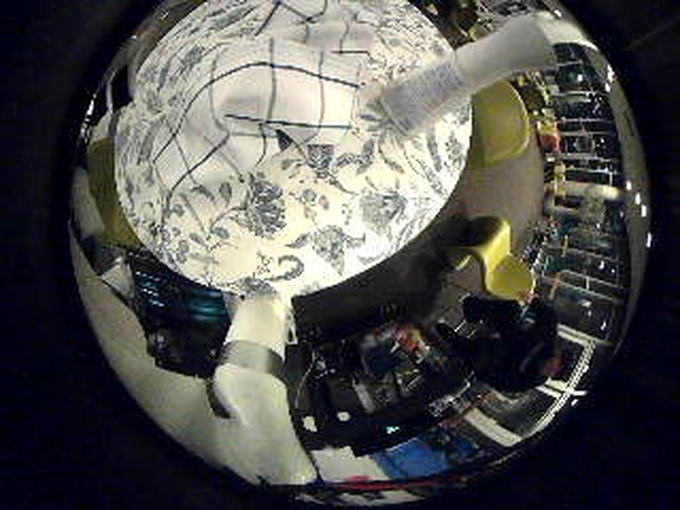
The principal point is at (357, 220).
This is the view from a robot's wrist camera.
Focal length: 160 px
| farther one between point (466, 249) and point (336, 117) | point (466, 249) |
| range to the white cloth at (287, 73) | 0.106 m |
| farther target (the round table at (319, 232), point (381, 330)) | point (381, 330) |
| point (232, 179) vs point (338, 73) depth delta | 0.034 m |
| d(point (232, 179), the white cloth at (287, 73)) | 0.160 m |
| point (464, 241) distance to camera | 1.503 m |
